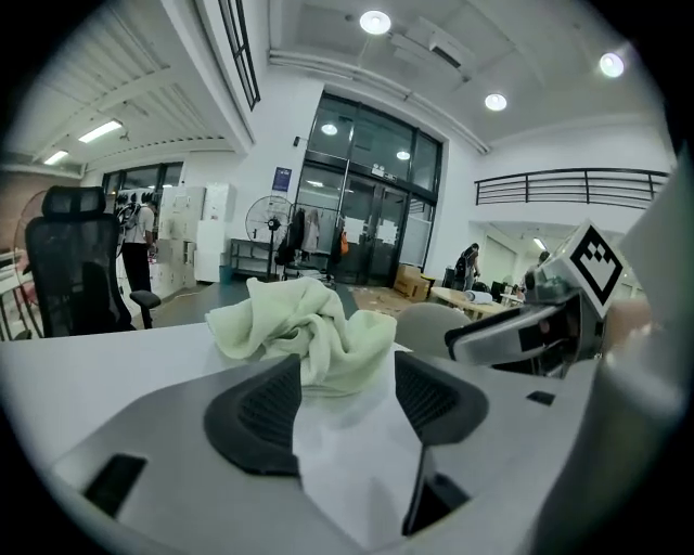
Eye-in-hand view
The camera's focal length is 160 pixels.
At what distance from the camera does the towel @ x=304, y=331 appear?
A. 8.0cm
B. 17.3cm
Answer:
B
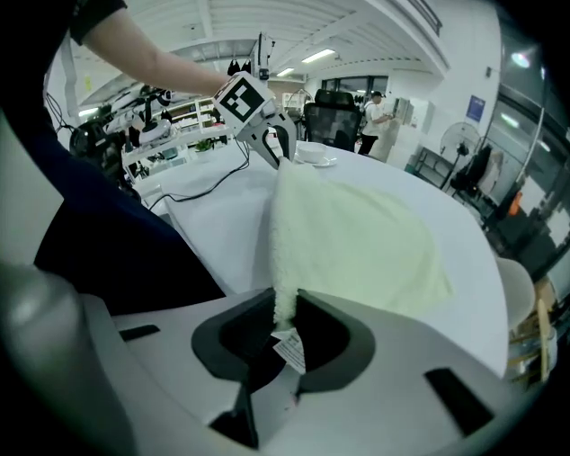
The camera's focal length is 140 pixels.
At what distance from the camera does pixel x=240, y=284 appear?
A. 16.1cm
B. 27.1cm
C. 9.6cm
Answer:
A
